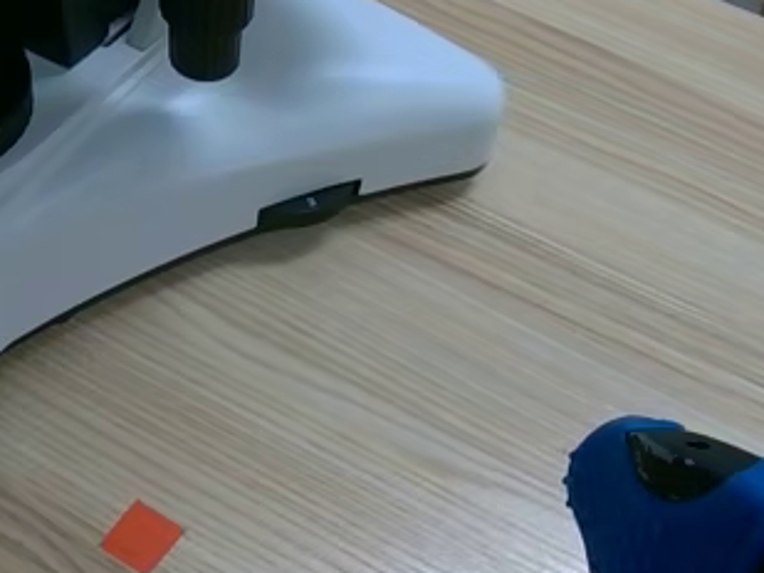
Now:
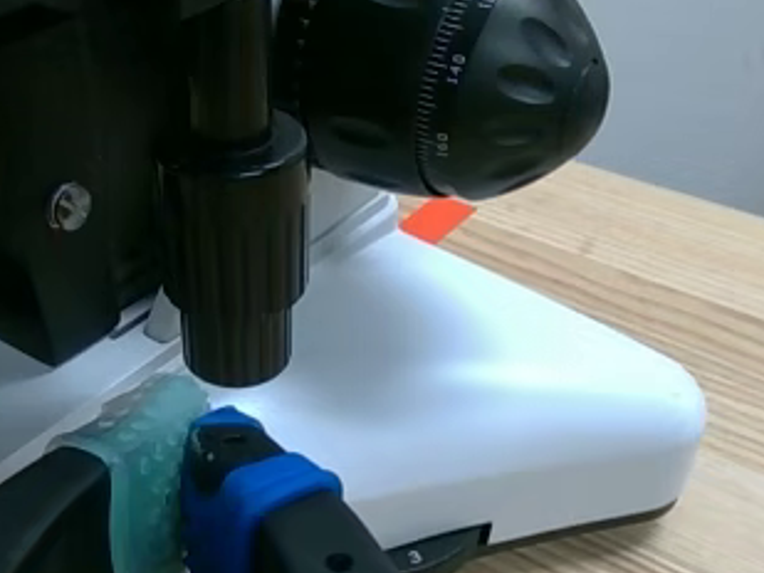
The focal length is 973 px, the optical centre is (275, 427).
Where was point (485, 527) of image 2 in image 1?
[357, 182]
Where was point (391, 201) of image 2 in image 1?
out of view
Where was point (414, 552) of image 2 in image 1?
[310, 199]
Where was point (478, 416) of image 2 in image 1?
[353, 103]
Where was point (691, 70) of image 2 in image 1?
out of view
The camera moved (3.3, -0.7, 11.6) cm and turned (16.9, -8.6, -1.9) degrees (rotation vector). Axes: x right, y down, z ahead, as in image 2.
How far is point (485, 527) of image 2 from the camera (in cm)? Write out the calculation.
Match in image 1: (357, 182)
Lens distortion: small
Without the rotation = (357, 182) rotated by (-16.9, 8.6, 1.9) degrees = (507, 477)
Parallax in y = 477 - 527 = -50 px
Pixels from centre = 477 - 427 = 50 px
Depth = (focal length * move down - pixels from centre * move ahead) / parallax = (973 * (-0.7) - 50 * 11.6) / (-50) = (-681.1 - 580) / (-50) = -1261.1 / (-50) = 25.2 cm
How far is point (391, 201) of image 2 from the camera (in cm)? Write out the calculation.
Match in image 1: out of view, so can't triangulate
Depth ~ 26.7 cm
